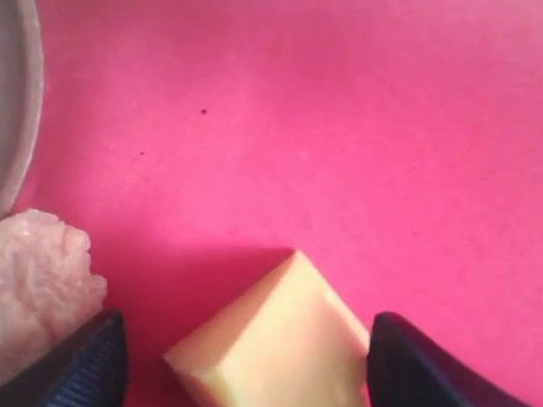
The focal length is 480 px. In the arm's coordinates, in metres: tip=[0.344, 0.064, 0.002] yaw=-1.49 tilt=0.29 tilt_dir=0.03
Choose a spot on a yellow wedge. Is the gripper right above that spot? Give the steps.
Yellow wedge: at (276, 373)
Going straight down, the gripper lands at: (251, 348)
Error right in the picture ≈ 0.005 m
Error up in the picture ≈ 0.002 m
Picture right, in the arm's axes = (cos(yaw), sin(yaw)) = (cos(-1.49), sin(-1.49)) = (0.081, -0.997)
Picture up, in the arm's axes = (-sin(yaw), cos(yaw)) = (0.997, 0.081)
Move = error right * picture right + error up * picture up = 0.005 * (0.081, -0.997) + 0.002 * (0.997, 0.081) = (0.002, -0.005) m
New position = tip + move = (0.344, 0.064) + (0.002, -0.005) = (0.346, 0.059) m
Length of the move = sqrt(0.002^2 + (-0.005)^2) = 0.005 m
Lined up (within 0.02 m)? 0.005 < 0.02, so yes
